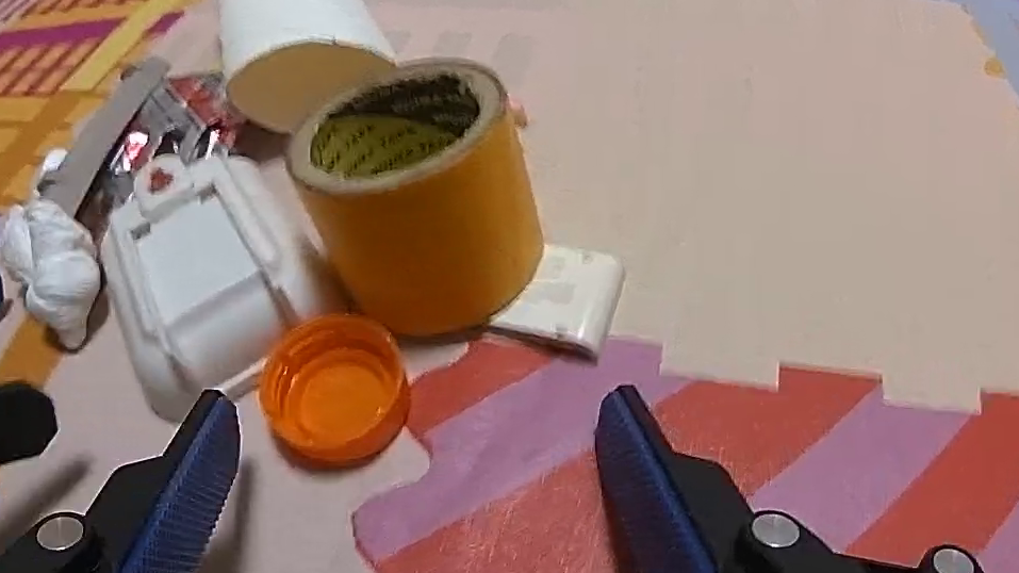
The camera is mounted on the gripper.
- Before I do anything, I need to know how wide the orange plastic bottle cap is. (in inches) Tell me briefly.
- Maybe 1.2 inches.
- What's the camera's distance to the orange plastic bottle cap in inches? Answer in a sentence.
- It's 5.4 inches away.
